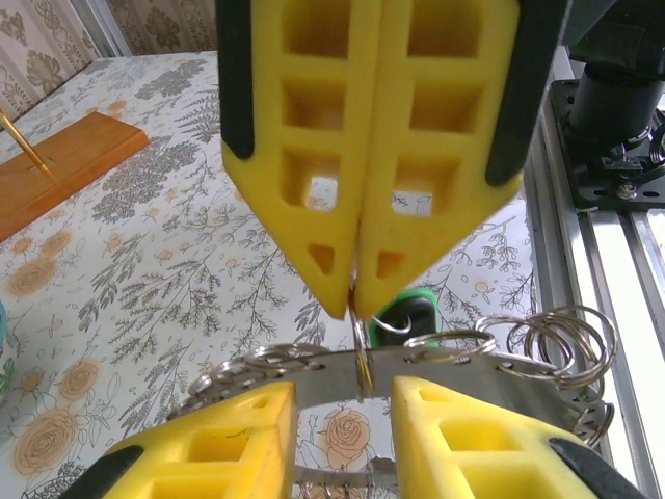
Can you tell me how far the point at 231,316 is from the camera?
1.010 feet

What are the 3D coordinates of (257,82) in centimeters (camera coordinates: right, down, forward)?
(-1.3, -2.7, 6.4)

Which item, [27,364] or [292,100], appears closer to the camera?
[292,100]

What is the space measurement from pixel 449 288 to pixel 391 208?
9.49 inches

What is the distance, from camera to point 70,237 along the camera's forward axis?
0.401m

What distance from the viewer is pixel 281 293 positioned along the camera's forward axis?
316 mm

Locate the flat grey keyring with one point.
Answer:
(457,366)

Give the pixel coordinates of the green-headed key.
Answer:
[414, 310]

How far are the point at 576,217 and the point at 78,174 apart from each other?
50.3 cm

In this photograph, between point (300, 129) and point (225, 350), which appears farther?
point (225, 350)

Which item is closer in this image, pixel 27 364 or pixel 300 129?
pixel 300 129

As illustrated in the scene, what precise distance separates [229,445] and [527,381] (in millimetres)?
75

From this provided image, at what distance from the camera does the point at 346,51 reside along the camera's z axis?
0.216 feet

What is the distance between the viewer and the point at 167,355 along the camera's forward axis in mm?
293

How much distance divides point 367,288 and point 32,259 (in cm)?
43.2

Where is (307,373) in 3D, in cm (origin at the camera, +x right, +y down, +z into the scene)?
(-0.7, 3.1, 10.1)

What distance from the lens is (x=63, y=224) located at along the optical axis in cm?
41.7

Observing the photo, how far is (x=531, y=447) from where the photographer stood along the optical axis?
2.41 inches

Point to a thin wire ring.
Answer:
(361,364)

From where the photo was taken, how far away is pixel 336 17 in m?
0.063
